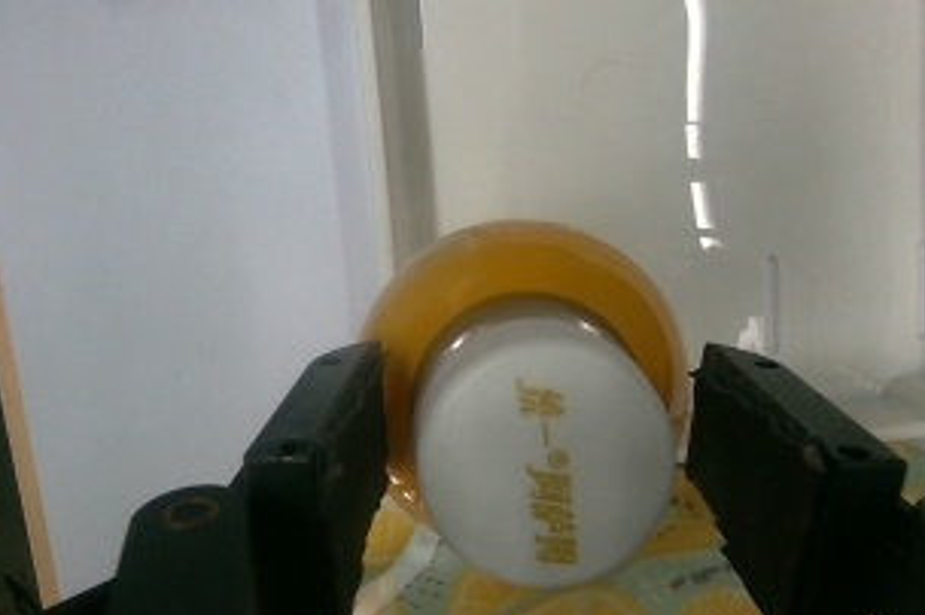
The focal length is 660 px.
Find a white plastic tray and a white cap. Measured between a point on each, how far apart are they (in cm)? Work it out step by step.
White plastic tray: pixel (862, 254), depth ≈ 23.4 cm
White cap: pixel (543, 424), depth ≈ 8.8 cm
Gap across the image ≈ 13.7 cm
Depth gap = 23.4 − 8.8 = 14.6 cm
Distance = √(gap across the image² + depth gap²) = √(13.7² + 14.6²) = 20.0 cm
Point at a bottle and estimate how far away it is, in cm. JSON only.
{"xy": [521, 324], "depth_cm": 9.1}
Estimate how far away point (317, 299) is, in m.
0.237
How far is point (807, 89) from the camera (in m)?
0.226
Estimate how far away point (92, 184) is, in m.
0.230
